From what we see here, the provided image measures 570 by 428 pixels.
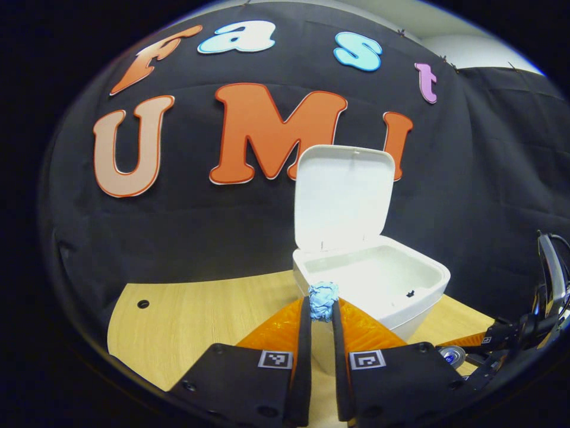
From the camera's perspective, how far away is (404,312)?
16.8 cm

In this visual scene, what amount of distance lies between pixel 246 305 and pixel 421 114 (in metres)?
1.080

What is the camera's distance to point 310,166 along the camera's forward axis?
0.921ft

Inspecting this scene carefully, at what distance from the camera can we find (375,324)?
0.090 metres

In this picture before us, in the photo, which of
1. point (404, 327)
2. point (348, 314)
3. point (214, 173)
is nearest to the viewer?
point (348, 314)

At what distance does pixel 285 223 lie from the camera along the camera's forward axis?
0.626 metres

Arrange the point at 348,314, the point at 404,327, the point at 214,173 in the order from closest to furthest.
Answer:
the point at 348,314, the point at 404,327, the point at 214,173

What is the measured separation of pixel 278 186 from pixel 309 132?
8.09 inches

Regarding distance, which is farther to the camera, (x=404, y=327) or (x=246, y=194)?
(x=246, y=194)

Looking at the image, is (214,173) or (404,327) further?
(214,173)

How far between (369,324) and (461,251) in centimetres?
82.0

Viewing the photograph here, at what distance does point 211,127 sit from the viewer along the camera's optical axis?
0.440 meters

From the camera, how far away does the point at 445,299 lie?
1.283 ft

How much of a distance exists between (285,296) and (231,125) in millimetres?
632

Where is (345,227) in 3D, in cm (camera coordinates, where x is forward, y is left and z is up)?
(33.5, -11.0, -2.8)

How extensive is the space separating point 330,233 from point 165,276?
25.01 inches

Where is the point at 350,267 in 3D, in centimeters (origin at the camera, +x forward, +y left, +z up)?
(35.3, -12.9, -12.4)

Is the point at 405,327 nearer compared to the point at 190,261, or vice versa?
the point at 405,327

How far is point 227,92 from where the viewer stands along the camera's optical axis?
15.87 inches

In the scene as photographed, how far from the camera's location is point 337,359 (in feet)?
0.204

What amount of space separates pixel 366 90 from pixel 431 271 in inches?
25.32

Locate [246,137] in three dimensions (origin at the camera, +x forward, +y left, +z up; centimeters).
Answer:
(47.5, 11.3, 23.3)

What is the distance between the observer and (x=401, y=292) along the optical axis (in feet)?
0.932
